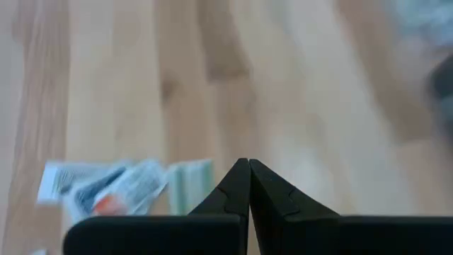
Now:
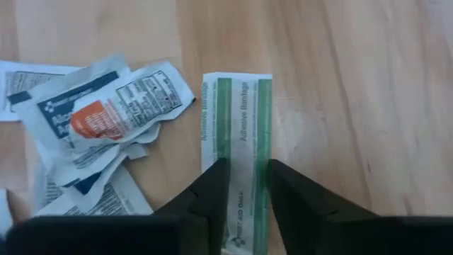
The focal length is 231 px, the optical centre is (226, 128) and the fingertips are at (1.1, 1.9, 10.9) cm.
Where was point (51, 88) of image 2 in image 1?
[84, 181]
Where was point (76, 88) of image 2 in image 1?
[99, 180]
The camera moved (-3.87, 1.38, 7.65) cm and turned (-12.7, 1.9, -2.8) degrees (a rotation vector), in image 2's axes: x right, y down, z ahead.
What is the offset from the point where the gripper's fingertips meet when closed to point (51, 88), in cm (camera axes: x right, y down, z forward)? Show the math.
In image 1: (84, 181)
Lens distortion: small
Without the rotation = (84, 181) rotated by (12.7, -1.9, 2.8) degrees = (75, 122)
Shift in y = 122 - 88 = 34 px
Pixels from centre = 122 - 128 = -6 px
Depth = (focal length * move down - pixels from centre * move ahead) / shift = (231 * 1.38 - (-6) * 7.65) / 34 = (318.78 - (-45.9)) / 34 = 364.68 / 34 = 10.7 cm
Right of the camera = (x - centre x) * depth / focal length = (51 - 226) * 10.7 / 231 = -8.1 cm
Down from the camera = (y - centre y) * depth / focal length = (88 - 128) * 10.7 / 231 = -1.9 cm
From the fingertips = (right, down, depth) - fingertips = (-8.1, -1.9, 10.7) - (1.1, 1.9, 10.9) = (-9.2, -3.8, -0.2) cm
Is that point where the fingertips would close? no
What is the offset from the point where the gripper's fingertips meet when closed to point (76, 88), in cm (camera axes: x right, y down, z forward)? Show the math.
In image 1: (99, 180)
Lens distortion: small
Without the rotation = (99, 180) rotated by (12.7, -1.9, 2.8) degrees = (91, 122)
Shift in y = 122 - 88 = 34 px
Pixels from centre = 122 - 128 = -6 px
Depth = (focal length * move down - pixels from centre * move ahead) / shift = (231 * 1.38 - (-6) * 7.65) / 34 = (318.78 - (-45.9)) / 34 = 364.68 / 34 = 10.7 cm
Right of the camera = (x - centre x) * depth / focal length = (76 - 226) * 10.7 / 231 = -6.9 cm
Down from the camera = (y - centre y) * depth / focal length = (88 - 128) * 10.7 / 231 = -1.9 cm
From the fingertips = (right, down, depth) - fingertips = (-6.9, -1.9, 10.7) - (1.1, 1.9, 10.9) = (-8.0, -3.8, -0.2) cm
Is that point where the fingertips would close? no
